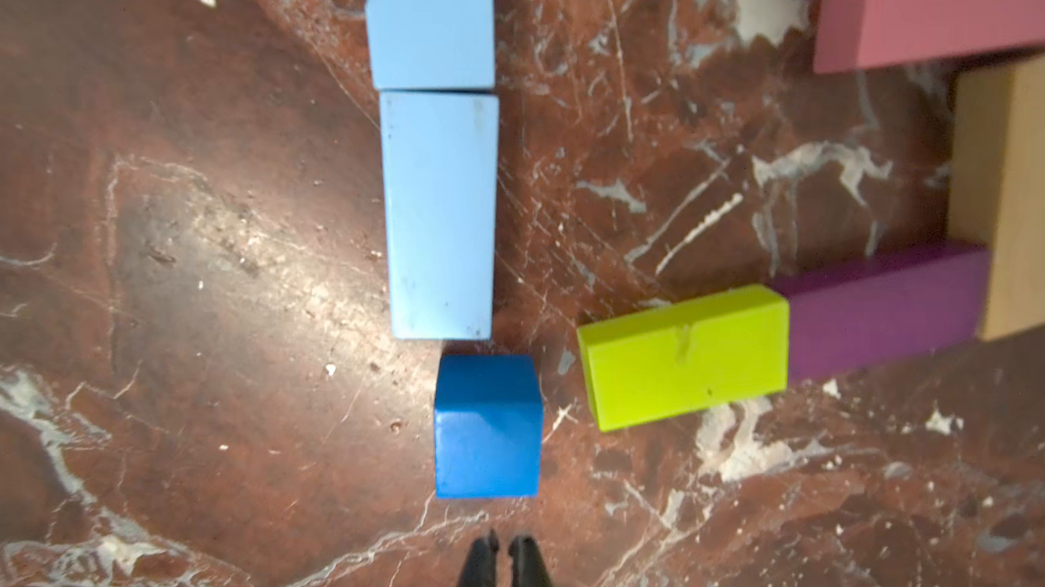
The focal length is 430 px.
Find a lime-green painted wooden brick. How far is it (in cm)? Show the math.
Position in the image: (701, 352)
Opposite edges: (586, 381), (787, 332)
Size in the image = √((787 - 586)² + (381 - 332)²) = 207 px
Real size ≈ 6.3 cm
Distance from the camera = focal length · real size / size in the image = 430 · 6.3 / 207 = 13.1 cm
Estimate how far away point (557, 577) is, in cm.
7.8
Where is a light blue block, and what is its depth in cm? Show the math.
Position in the image: (439, 128)
Opposite edges: (385, 214), (494, 216)
Size in the image = √((494 - 385)² + (216 - 214)²) = 109 px
Real size ≈ 2.8 cm
Distance from the camera = focal length · real size / size in the image = 430 · 2.8 / 109 = 11.0 cm
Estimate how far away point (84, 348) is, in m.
0.136
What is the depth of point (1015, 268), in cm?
12.9
